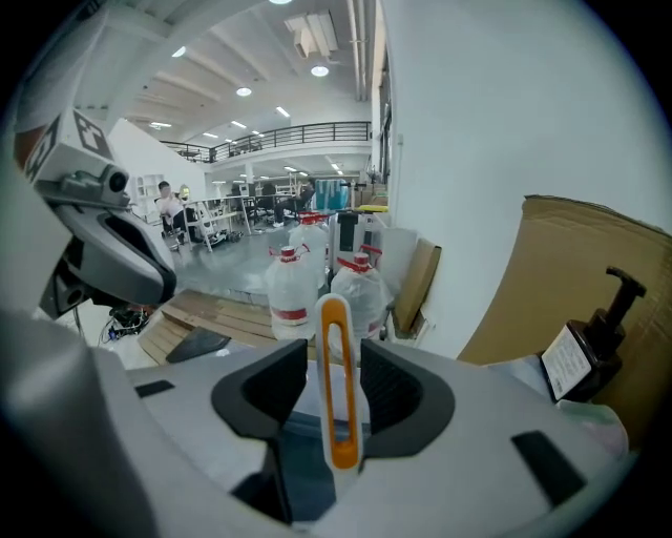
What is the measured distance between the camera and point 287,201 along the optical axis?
3.174m

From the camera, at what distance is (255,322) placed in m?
0.934

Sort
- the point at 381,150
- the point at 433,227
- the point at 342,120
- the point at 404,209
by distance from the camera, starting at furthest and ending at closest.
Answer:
1. the point at 342,120
2. the point at 381,150
3. the point at 404,209
4. the point at 433,227

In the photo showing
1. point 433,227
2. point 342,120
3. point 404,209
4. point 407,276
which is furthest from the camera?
point 342,120

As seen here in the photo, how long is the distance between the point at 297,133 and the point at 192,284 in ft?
19.080

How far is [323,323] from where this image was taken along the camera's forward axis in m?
0.102

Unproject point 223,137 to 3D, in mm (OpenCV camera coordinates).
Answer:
(-4278, -4938, 4231)

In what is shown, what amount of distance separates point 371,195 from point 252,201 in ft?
10.693

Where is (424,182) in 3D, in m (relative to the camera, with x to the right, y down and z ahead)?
(0.479, -0.461, 0.735)

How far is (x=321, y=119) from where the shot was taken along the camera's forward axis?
4118 millimetres

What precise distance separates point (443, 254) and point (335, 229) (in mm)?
622

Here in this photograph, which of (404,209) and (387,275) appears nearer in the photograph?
(387,275)

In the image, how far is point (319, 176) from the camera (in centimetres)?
563.4

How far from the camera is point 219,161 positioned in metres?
4.888

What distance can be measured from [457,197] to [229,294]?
1499mm

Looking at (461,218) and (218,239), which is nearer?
(461,218)

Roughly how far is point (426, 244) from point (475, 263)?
300mm

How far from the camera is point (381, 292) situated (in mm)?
595

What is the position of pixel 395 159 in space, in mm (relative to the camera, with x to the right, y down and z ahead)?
(569, -1041, 1305)

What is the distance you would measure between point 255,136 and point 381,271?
23.012ft

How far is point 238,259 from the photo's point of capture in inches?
66.35

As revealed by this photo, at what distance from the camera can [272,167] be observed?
18.176 ft

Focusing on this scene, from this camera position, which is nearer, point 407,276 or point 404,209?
point 407,276
